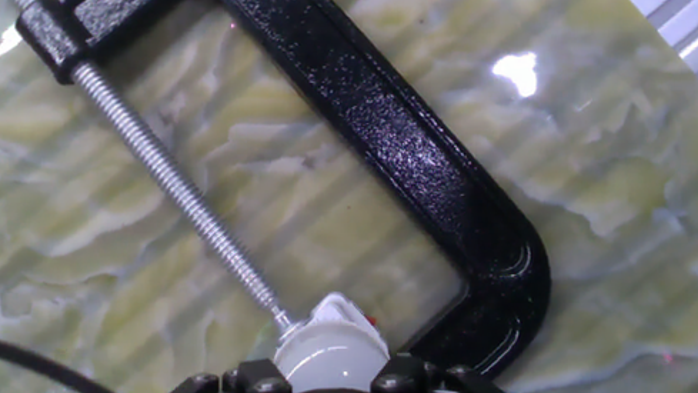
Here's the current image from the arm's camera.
- Distance of the light bulb at (329, 347) from the lens? Roughly is fine.
- Around 22 cm.
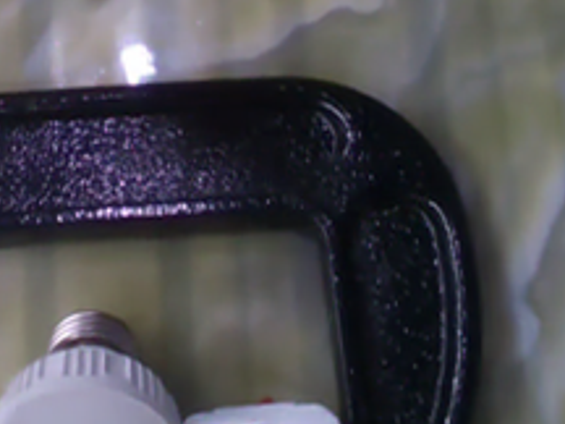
- Distance of pixel (228, 325) from the lens? Roughly is fine.
- Around 35 cm.
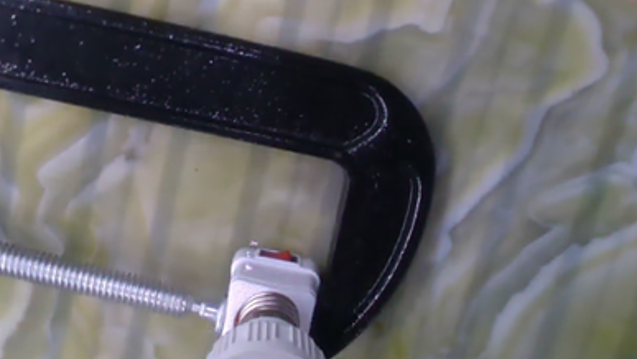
- Distance of the steel screw at (25, 267) from the lens? Roughly is fine.
- Around 34 cm.
